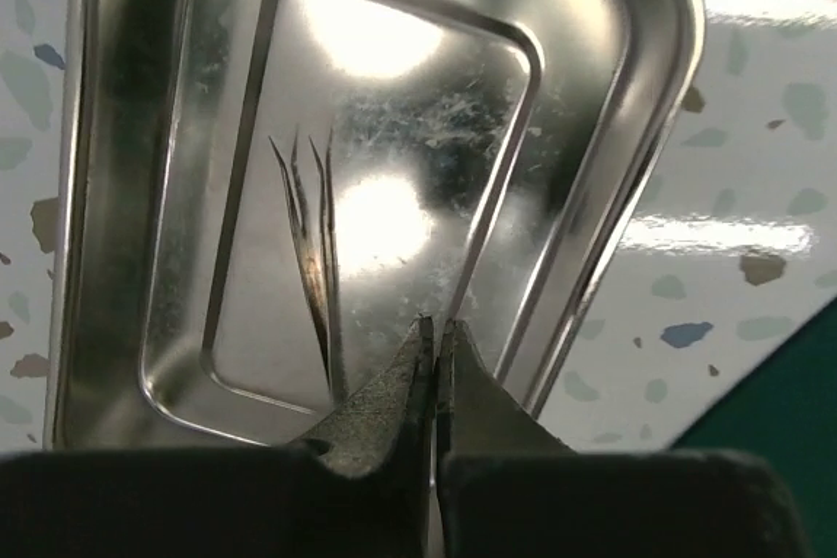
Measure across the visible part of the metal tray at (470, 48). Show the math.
Real size ≈ 16.6 cm
Opposite edges: (63, 162), (651, 162)
Size in the image = 651 - 63 = 588 px
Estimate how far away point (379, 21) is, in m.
0.18
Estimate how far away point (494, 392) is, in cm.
9.5
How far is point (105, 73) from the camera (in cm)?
17.0
